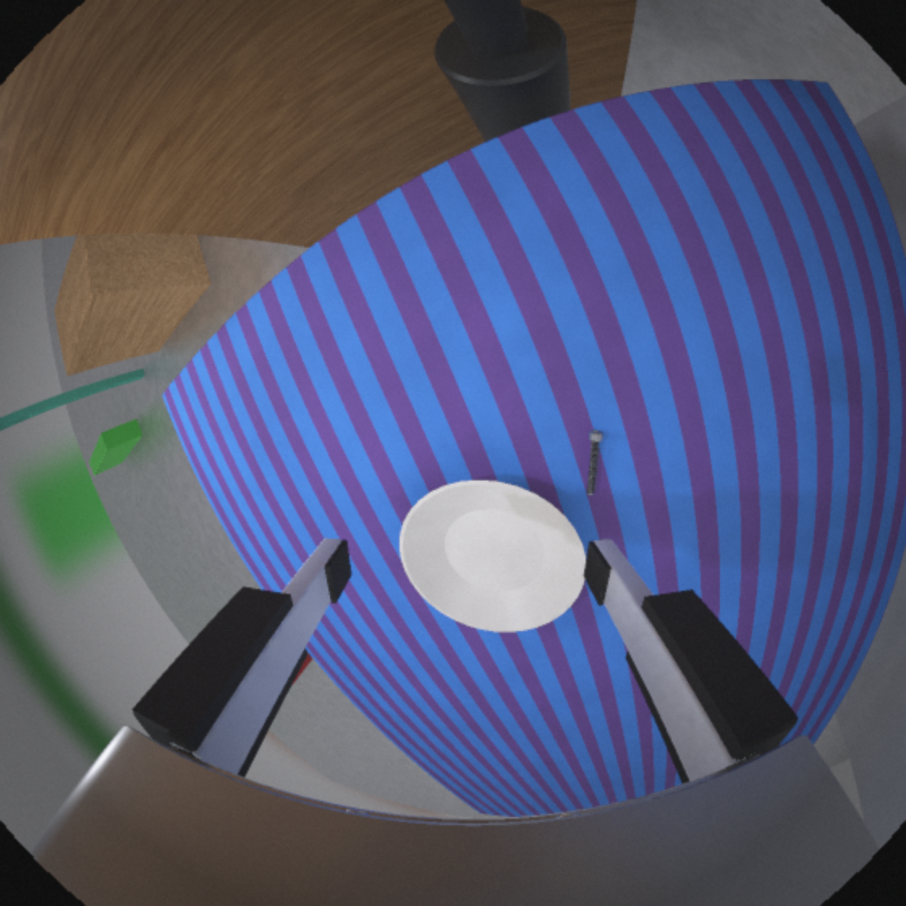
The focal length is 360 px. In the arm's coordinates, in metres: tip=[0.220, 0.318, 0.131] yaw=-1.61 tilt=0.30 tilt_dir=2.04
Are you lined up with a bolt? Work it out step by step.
Bolt: at (594, 458)
Spot straight below the gripper: (508, 467)
Gap right in the image ≈ 0.058 m
Gap up in the image ≈ 0.016 m
Image right, in the arm's axes = (cos(yaw), sin(yaw)) = (cos(-1.61), sin(-1.61)) = (-0.039, -0.999)
Image up, in the arm's axes = (-sin(yaw), cos(yaw)) = (0.999, -0.039)
Move = gap right · image right + gap up · image up = 0.058 · (-0.039, -0.999) + 0.016 · (0.999, -0.039) = (0.014, -0.059) m
Goal = tip + move = (0.220, 0.318) + (0.014, -0.059) = (0.234, 0.259) m
Length of the move = √(0.014² + (-0.059)²) = 0.061 m
Lined up (within 0.02 m)? 0.061 ≥ 0.02, so no
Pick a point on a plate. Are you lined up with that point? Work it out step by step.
Plate: at (492, 555)
Spot straight below the gripper: (508, 467)
Gap right in the image ≈ -0.008 m
Gap up in the image ≈ -0.075 m
Image right, in the arm's axes = (cos(yaw), sin(yaw)) = (cos(-1.61), sin(-1.61)) = (-0.039, -0.999)
Image up, in the arm's axes = (-sin(yaw), cos(yaw)) = (0.999, -0.039)
Move = gap right · image right + gap up · image up = -0.008 · (-0.039, -0.999) + (-0.075) · (0.999, -0.039) = (-0.075, 0.011) m
Goal = tip + move = (0.220, 0.318) + (-0.075, 0.011) = (0.145, 0.329) m
Length of the move = √((-0.075)² + 0.011²) = 0.076 m
Lined up (within 0.02 m)? 0.076 ≥ 0.02, so no
